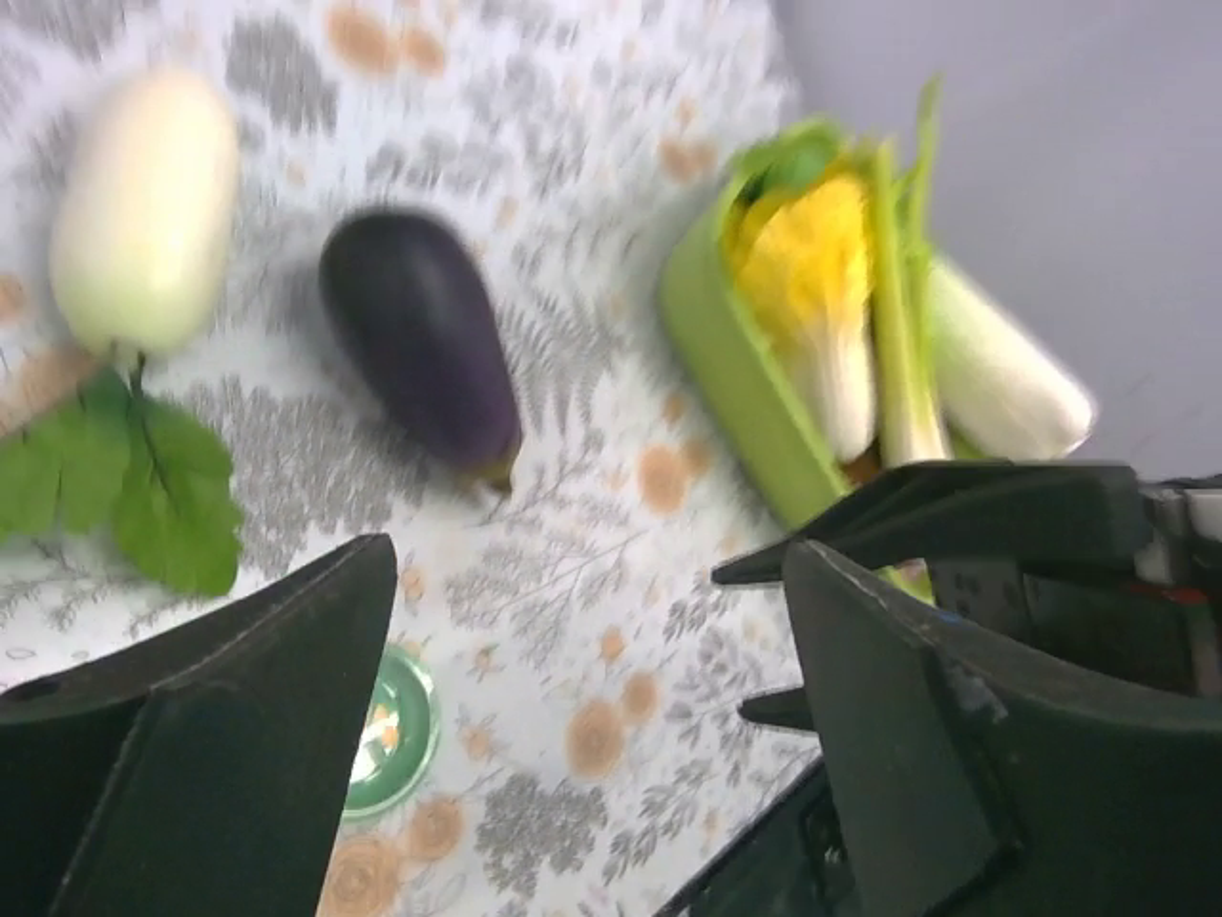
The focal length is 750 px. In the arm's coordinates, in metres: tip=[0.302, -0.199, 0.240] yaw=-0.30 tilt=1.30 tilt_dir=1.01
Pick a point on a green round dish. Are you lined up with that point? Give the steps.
Green round dish: pixel (396, 746)
Going straight down, the gripper lands at: (224, 633)
Offset right in the image ≈ 0.081 m
Offset up in the image ≈ -0.045 m
Image right, in the arm's axes = (cos(yaw), sin(yaw)) = (cos(-0.30), sin(-0.30)) = (0.955, -0.296)
Image up, in the arm's axes = (-sin(yaw), cos(yaw)) = (0.296, 0.955)
Move = offset right × image right + offset up × image up = 0.081 × (0.955, -0.296) + (-0.045) × (0.296, 0.955) = (0.064, -0.067) m
New position = tip + move = (0.302, -0.199) + (0.064, -0.067) = (0.366, -0.266) m
Distance to move = √(0.064² + (-0.067)²) = 0.093 m
Lined up (within 0.02 m)? 0.093 ≥ 0.02, so no
